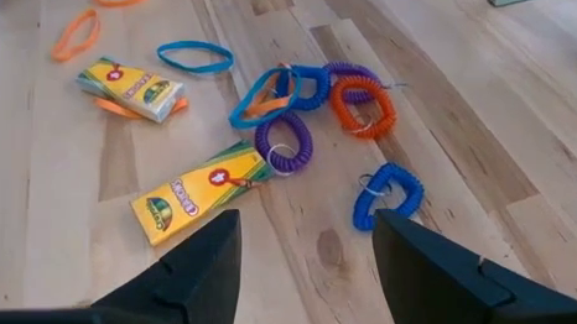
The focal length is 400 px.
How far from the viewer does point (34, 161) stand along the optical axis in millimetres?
315

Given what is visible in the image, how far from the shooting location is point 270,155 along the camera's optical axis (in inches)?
11.88

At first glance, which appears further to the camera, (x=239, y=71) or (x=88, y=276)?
(x=239, y=71)

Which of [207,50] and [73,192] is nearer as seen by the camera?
[73,192]

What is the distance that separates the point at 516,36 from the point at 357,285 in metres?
0.289

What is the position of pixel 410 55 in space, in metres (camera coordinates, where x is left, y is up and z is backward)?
(-0.112, 0.099, -0.368)

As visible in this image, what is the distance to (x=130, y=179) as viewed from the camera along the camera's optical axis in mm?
302

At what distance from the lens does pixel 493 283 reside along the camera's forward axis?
0.217 feet

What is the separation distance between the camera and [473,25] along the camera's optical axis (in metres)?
0.388

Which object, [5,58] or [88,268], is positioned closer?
[88,268]

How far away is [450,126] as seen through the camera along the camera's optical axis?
1.048 feet

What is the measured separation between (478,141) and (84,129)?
0.320m

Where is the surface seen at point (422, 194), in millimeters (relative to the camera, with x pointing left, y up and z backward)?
(-93, -23, -279)

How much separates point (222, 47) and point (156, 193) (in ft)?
0.546

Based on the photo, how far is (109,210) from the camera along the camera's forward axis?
28.8 centimetres

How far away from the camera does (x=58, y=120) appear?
1.113ft

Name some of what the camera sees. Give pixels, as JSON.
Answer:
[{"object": "blue band", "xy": [193, 56]}]

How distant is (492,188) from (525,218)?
2.8 centimetres
